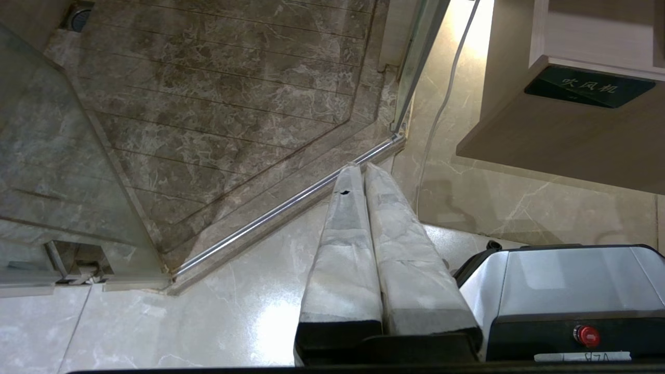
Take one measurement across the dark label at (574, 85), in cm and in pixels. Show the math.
True size ≈ 9.5 cm
Opposite edges: (534, 79), (639, 95)
Apparent size = √((639 − 534)² + (95 − 79)²) = 106 px
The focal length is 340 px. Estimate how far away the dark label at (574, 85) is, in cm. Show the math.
Depth = focal length × true size / apparent size = 340 × 9.5 / 106 = 30.5 cm
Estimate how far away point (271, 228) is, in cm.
66.3
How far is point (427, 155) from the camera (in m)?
0.720
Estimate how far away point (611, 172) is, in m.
0.477
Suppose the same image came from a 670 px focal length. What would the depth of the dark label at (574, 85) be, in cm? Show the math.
Depth = focal length × true size / apparent size = 670 × 9.5 / 106 = 60.0 cm
